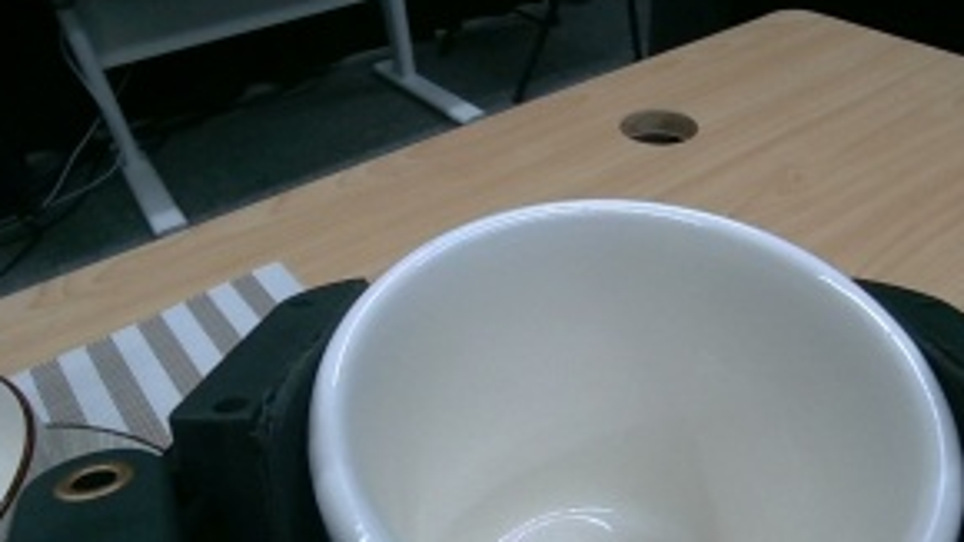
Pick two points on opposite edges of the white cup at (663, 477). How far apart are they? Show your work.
True size ≈ 6.7 cm
Edge pixels: (314, 477), (962, 477)
Size in pixels = 962 − 314 = 648 px
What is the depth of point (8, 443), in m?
0.205
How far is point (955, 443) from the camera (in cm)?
7.8
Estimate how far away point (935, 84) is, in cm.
50.1
